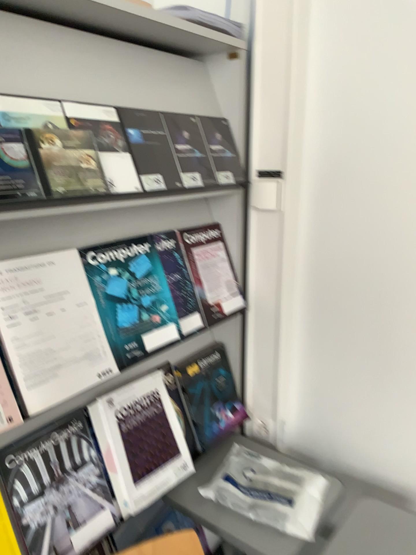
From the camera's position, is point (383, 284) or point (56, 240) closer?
point (56, 240)

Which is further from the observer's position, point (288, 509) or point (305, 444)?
point (305, 444)

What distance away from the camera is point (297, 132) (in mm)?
1224

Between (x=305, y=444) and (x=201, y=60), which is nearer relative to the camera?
(x=201, y=60)

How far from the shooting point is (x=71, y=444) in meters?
0.99

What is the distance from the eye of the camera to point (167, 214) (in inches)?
47.8

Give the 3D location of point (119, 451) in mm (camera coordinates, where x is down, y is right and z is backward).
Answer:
(418, -205, -1071)

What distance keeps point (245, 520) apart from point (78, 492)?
0.41 meters

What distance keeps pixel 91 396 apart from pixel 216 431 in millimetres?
441

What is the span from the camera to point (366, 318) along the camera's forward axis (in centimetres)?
126

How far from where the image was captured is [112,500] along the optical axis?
1048 mm

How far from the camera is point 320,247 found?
1.30m

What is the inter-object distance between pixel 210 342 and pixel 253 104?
72cm

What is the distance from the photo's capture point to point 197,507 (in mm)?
1172

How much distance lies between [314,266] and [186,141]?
1.70 feet

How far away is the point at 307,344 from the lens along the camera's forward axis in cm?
138

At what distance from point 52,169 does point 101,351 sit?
37 cm

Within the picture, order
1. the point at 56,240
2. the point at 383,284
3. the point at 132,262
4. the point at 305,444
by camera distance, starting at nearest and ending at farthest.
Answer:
the point at 56,240 → the point at 132,262 → the point at 383,284 → the point at 305,444

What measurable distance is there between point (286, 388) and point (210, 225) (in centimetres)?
54

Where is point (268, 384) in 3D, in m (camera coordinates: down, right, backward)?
(0.36, 0.20, -1.47)

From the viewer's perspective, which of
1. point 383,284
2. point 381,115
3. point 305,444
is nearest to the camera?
point 381,115

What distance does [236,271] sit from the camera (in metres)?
1.36

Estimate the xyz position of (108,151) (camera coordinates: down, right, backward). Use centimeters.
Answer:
(-24, -20, -91)
